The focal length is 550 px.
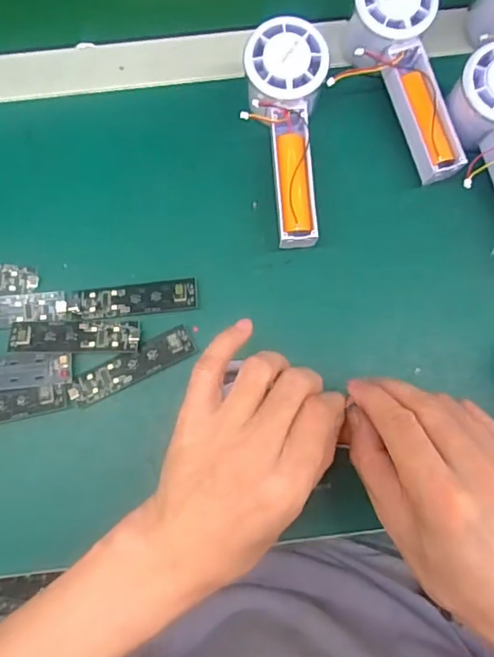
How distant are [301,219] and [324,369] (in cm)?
10.9

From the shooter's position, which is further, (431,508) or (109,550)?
(109,550)

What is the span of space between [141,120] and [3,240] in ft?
0.452

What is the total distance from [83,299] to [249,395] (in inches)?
6.89

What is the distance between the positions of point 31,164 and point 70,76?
0.260 ft

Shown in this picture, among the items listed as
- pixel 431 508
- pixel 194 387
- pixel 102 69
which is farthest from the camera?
pixel 102 69

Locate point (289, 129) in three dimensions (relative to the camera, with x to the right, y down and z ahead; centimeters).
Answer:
(3.0, -14.2, 38.4)

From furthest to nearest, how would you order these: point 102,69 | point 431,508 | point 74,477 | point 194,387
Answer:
point 102,69 → point 74,477 → point 194,387 → point 431,508

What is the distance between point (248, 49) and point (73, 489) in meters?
0.325

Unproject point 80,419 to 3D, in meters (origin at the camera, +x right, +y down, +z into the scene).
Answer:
(-0.116, 0.063, 0.384)

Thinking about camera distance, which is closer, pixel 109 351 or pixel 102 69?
pixel 109 351

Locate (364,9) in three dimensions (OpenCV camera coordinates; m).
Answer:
(0.082, -0.223, 0.375)

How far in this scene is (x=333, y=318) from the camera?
405 mm

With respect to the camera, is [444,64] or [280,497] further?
[444,64]

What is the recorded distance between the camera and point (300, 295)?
408 mm

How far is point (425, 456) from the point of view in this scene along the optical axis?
10.68 inches

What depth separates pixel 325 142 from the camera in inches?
16.57

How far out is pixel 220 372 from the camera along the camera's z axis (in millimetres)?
295

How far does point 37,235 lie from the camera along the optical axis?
409 mm

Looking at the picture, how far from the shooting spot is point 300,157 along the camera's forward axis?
38.4 centimetres

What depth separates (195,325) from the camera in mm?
395

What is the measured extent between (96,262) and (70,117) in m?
0.119

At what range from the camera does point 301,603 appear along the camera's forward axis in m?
0.439
